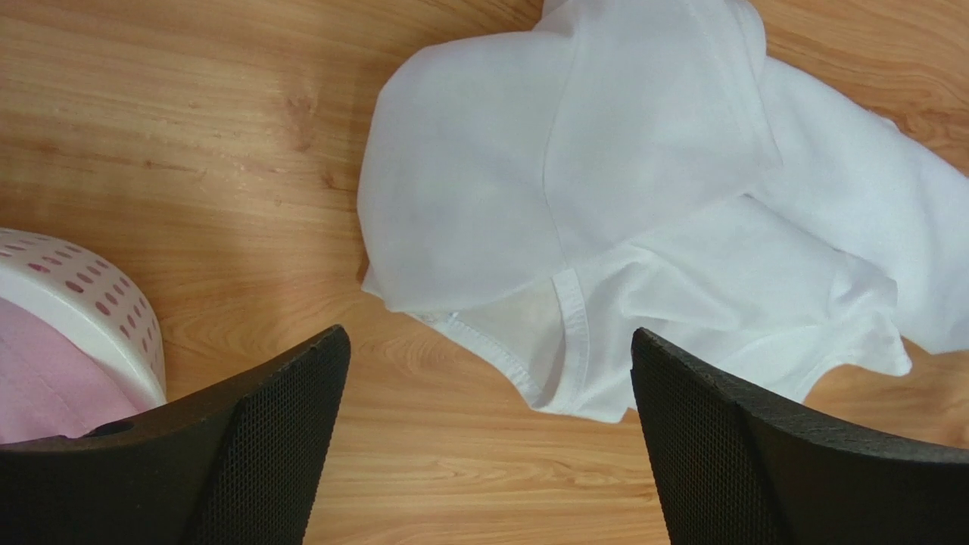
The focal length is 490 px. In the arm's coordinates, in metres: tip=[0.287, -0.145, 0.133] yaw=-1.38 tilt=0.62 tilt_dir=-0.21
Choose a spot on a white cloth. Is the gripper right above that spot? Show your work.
White cloth: pixel (580, 137)
Going straight down, the gripper lands at: (438, 260)
Offset right in the image ≈ 0.069 m
Offset up in the image ≈ 0.056 m
Image right, in the arm's axes = (cos(yaw), sin(yaw)) = (cos(-1.38), sin(-1.38)) = (0.190, -0.982)
Image up, in the arm's axes = (-sin(yaw), cos(yaw)) = (0.982, 0.190)
Move = offset right × image right + offset up × image up = 0.069 × (0.190, -0.982) + 0.056 × (0.982, 0.190) = (0.068, -0.057) m
Target = tip + move = (0.287, -0.145) + (0.068, -0.057) = (0.355, -0.202) m
Length of the move = √(0.068² + (-0.057)²) = 0.089 m
Lined up (within 0.02 m)? 0.089 ≥ 0.02, so no
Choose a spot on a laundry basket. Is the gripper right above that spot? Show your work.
Laundry basket: pixel (62, 282)
Going straight down, the gripper lands at: (438, 260)
Offset right in the image ≈ -0.127 m
Offset up in the image ≈ 0.013 m (as if seen from straight overhead; perspective puts the point's pixel below the landing spot)
Image right, in the arm's axes = (cos(yaw), sin(yaw)) = (cos(-1.38), sin(-1.38)) = (0.190, -0.982)
Image up, in the arm's axes = (-sin(yaw), cos(yaw)) = (0.982, 0.190)
Move = offset right × image right + offset up × image up = -0.127 × (0.190, -0.982) + 0.013 × (0.982, 0.190) = (-0.011, 0.127) m
Target = tip + move = (0.287, -0.145) + (-0.011, 0.127) = (0.276, -0.018) m
Length of the move = √((-0.011)² + 0.127²) = 0.127 m
Lined up (within 0.02 m)? 0.127 ≥ 0.02, so no
